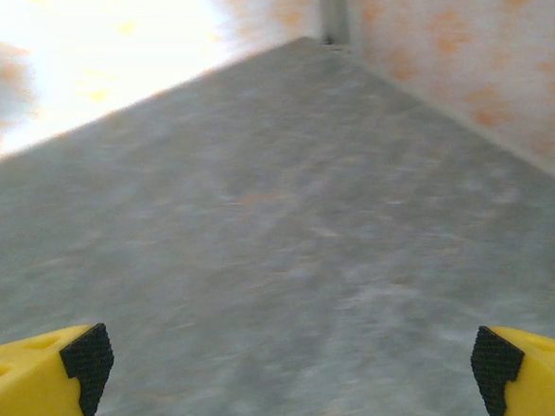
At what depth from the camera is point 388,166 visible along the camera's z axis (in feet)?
1.035

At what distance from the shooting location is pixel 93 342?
8.9cm

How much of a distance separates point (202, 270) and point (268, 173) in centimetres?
11.1

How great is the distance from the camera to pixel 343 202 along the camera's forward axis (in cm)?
29.7

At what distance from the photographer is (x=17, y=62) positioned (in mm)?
424

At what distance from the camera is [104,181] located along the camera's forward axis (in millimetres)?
387

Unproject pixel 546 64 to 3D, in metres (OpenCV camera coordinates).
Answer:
(0.230, -0.122, 0.303)

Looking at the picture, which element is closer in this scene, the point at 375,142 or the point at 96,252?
the point at 96,252

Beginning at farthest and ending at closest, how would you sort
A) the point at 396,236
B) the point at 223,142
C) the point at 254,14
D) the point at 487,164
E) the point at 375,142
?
the point at 254,14
the point at 223,142
the point at 375,142
the point at 487,164
the point at 396,236

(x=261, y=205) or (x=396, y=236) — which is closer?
(x=396, y=236)

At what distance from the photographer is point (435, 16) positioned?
388 mm

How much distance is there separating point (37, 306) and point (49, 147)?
249 millimetres

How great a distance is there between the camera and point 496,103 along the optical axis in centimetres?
37.0

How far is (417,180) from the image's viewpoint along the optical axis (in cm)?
29.7

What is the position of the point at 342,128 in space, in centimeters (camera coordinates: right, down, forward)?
(6.5, -8.0, 36.7)

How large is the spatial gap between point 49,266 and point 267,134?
23.1 centimetres

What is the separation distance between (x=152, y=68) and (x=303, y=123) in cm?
23.7

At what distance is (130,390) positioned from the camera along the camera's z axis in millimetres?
228

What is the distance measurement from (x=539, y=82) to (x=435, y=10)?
13.6 centimetres

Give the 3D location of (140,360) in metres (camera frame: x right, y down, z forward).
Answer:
(-0.088, 0.098, 0.240)

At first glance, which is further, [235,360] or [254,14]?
[254,14]

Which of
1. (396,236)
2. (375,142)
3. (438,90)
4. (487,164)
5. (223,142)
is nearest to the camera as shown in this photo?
(396,236)
